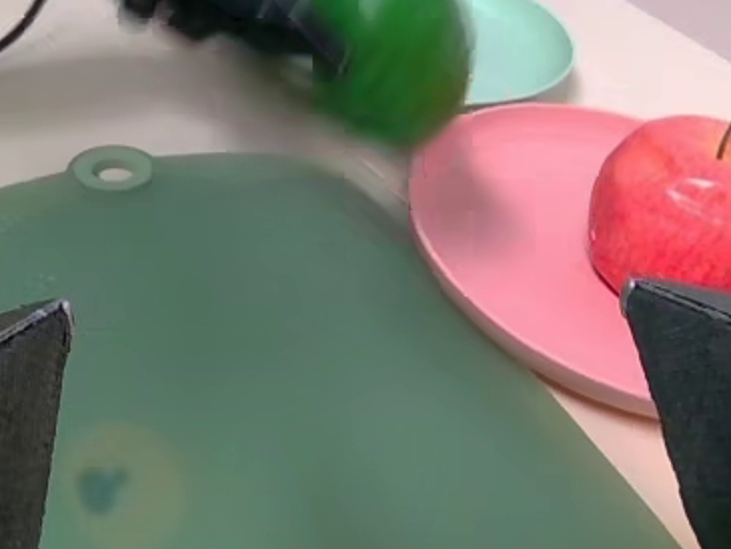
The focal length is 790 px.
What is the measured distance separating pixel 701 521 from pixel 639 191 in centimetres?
23.7

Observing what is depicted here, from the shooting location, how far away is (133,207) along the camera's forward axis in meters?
0.328

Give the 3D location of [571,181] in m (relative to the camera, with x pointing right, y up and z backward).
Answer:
(0.098, 0.045, -0.396)

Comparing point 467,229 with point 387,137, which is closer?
point 387,137

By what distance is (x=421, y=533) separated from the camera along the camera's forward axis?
0.241m

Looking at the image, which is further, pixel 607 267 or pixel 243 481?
pixel 607 267

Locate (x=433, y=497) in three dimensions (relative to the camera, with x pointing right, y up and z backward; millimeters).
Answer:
(21, -70, -252)

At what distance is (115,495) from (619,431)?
173mm

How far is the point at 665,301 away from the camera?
9.7 centimetres

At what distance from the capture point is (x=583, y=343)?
0.312 m

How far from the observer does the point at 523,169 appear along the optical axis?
396 millimetres

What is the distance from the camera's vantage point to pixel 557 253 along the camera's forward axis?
0.352 metres

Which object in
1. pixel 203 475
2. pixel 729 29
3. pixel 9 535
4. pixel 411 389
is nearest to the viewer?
pixel 9 535

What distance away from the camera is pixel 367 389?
0.279 meters

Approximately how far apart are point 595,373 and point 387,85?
12.4 centimetres

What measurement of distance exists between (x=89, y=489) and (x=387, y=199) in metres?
0.192

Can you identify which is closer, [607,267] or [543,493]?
[543,493]

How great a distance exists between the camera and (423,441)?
0.267 m

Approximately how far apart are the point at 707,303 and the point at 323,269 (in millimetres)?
237

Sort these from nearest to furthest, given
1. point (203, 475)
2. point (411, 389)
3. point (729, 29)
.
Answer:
point (203, 475)
point (411, 389)
point (729, 29)

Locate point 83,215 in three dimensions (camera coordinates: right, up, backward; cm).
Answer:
(-11.7, 2.5, -31.8)

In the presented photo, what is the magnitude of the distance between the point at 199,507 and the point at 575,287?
0.183 m

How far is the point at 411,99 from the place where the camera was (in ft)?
0.923
